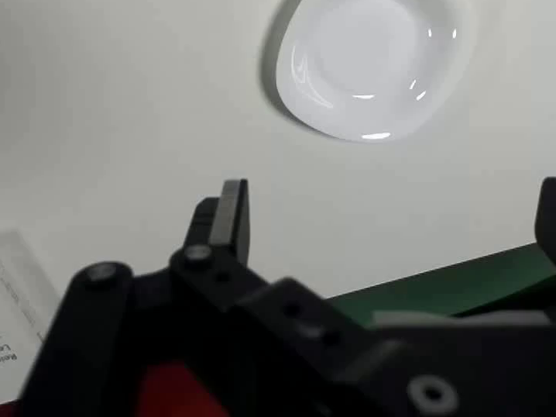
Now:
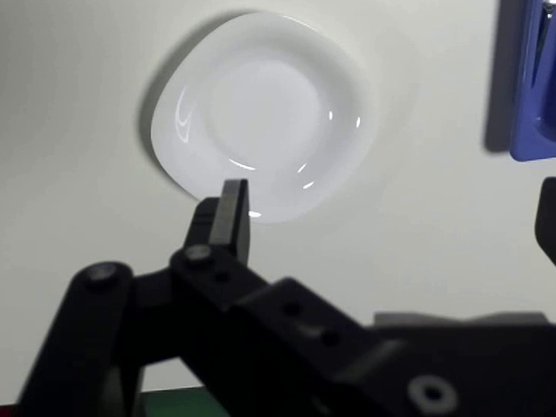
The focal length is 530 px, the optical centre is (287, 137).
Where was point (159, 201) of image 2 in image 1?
[292, 142]
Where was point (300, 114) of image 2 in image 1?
[400, 37]
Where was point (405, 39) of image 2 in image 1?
out of view
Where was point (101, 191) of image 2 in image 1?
[243, 144]
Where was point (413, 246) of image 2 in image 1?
[523, 133]
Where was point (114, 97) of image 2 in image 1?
[238, 61]
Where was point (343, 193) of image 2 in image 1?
[451, 99]
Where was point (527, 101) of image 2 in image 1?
out of view
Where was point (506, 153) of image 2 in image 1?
out of view
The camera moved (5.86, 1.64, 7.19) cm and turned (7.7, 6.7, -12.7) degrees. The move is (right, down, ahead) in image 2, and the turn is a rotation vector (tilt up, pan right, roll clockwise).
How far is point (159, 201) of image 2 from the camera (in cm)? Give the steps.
Match in image 1: (292, 142)
Lens distortion: small
Corrected for the turn = (292, 142) rotated by (-7.7, -6.7, 12.7) degrees = (221, 208)
Parallax in x = 221 − 159 = 62 px
Pixels from centre = 221 − 287 = -66 px
Depth = (focal length × move right − pixels from centre × move ahead) / parallax = (530 × 5.86 − (-66) × 7.19) / 62 = (3105.8 − (-474.54)) / 62 = 3580.34 / 62 = 57.7 cm
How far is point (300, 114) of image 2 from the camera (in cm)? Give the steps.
Match in image 1: (400, 37)
Lens distortion: small
Corrected for the turn = (400, 37) rotated by (-7.7, -6.7, 12.7) degrees = (347, 130)
Parallax in x = 347 − 300 = 47 px
Pixels from centre = 347 − 287 = 60 px
Depth = (focal length × move right − pixels from centre × move ahead) / parallax = (530 × 5.86 − 60 × 7.19) / 47 = (3105.8 − 431.4) / 47 = 2674.4 / 47 = 56.9 cm
